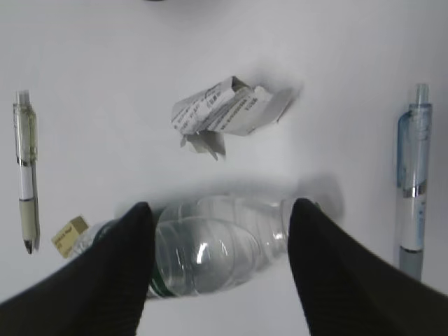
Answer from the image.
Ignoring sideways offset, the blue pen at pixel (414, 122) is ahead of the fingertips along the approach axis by 7.5 cm.
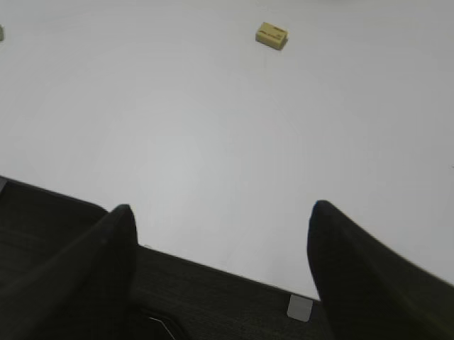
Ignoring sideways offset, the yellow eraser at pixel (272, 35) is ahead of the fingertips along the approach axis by 31.7 cm.
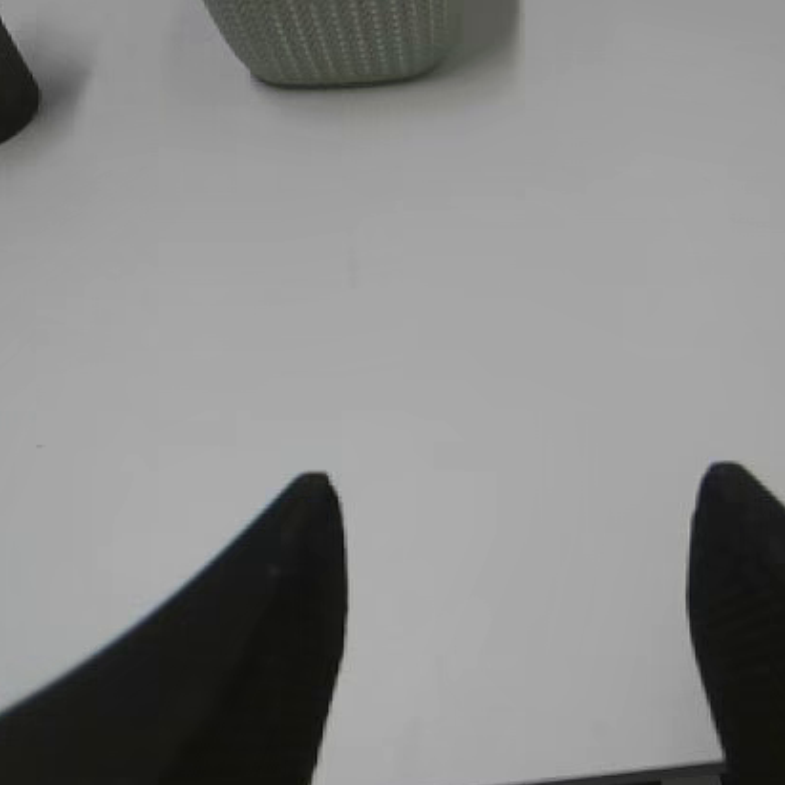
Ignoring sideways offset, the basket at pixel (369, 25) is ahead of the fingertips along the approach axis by 41.9 cm.
